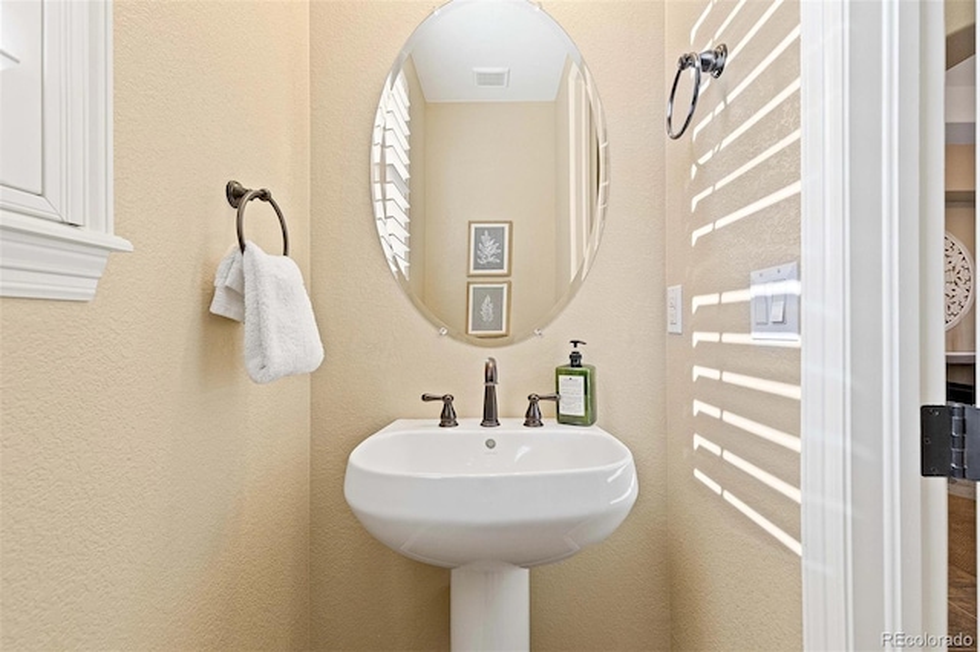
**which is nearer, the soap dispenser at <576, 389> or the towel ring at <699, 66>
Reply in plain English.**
The nearer to the camera, of the soap dispenser at <576, 389> and the towel ring at <699, 66>, is the towel ring.

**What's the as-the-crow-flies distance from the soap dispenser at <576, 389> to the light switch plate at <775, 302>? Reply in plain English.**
The estimated distance from the light switch plate at <775, 302> to the soap dispenser at <576, 389> is 0.565 m.

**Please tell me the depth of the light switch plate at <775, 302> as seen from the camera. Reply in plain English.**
From the lens, the light switch plate at <775, 302> is about 1.091 m away.

